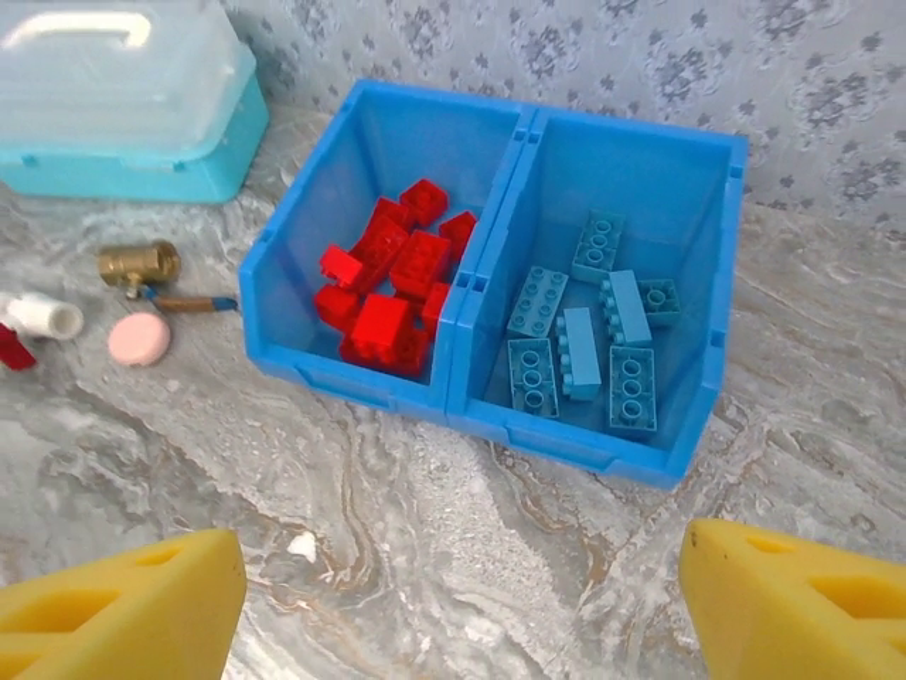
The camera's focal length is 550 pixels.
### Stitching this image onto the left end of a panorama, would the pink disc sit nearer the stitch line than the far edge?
no

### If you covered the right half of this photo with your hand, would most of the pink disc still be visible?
yes

